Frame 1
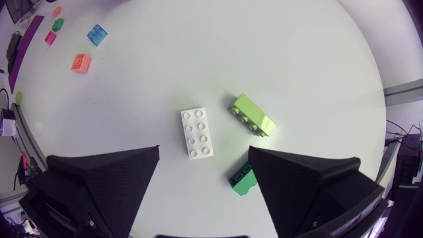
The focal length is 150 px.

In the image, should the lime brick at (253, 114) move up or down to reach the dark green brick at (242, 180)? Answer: down
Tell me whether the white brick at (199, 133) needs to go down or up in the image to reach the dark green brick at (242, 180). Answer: down
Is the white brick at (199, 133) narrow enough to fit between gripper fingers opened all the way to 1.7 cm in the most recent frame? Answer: no
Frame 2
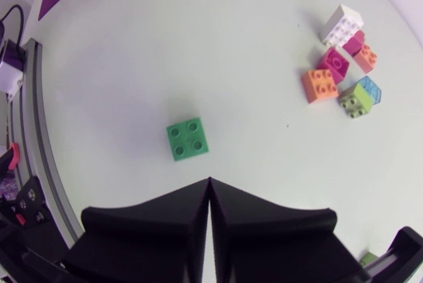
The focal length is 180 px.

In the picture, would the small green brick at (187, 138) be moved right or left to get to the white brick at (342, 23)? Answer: right
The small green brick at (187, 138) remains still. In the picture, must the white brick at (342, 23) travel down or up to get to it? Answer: down
